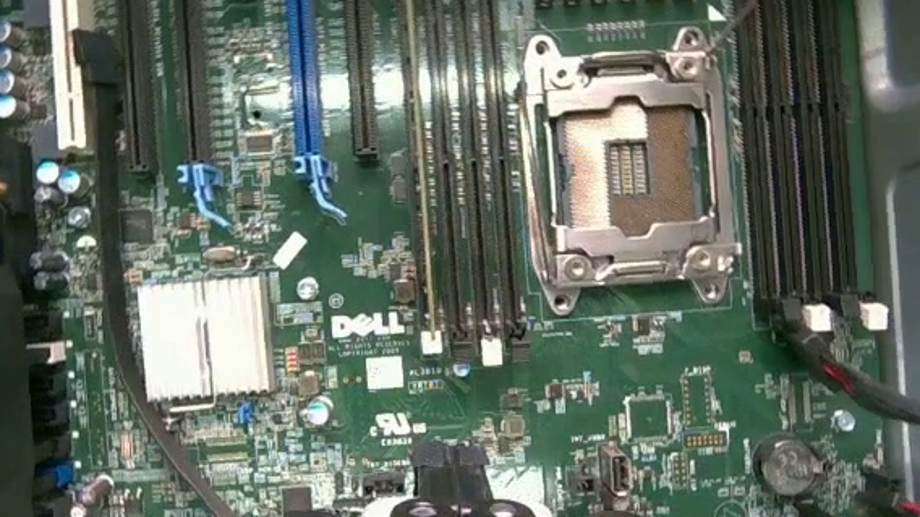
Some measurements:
To sit in the horizontal centre of the image, should the processor socket move right or left?
left
The processor socket doesn't move. Which way, right or left, does the silver heatsink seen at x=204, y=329 need to travel in the image to reach it?
right
In the photo, compared with the green motherboard seen at x=663, y=376, is the processor socket down or up?
up
